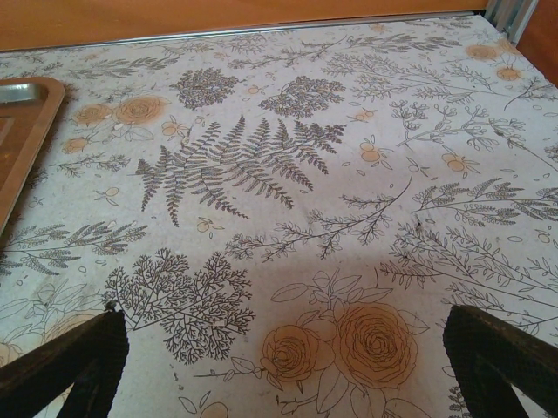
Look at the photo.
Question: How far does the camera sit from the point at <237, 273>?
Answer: 187 millimeters.

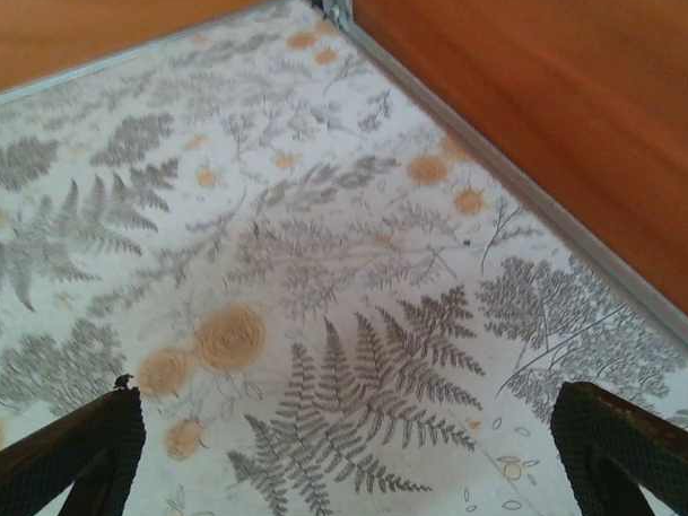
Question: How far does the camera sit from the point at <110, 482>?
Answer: 83 millimeters.

